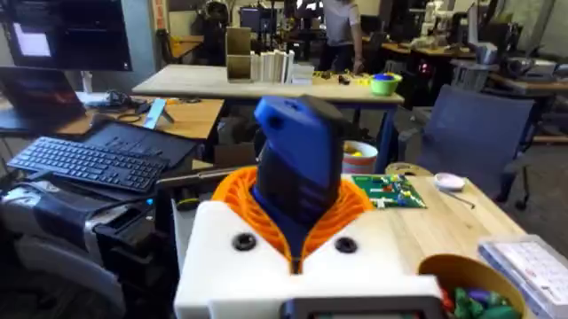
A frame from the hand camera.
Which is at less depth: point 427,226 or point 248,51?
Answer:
Point 427,226
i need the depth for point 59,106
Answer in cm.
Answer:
147 cm
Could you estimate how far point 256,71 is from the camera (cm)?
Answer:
239 cm
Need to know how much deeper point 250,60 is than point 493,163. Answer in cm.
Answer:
74 cm
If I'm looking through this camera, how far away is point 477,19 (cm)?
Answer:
407 cm
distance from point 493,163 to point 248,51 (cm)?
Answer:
175 cm
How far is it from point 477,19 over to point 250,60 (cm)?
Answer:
333 cm
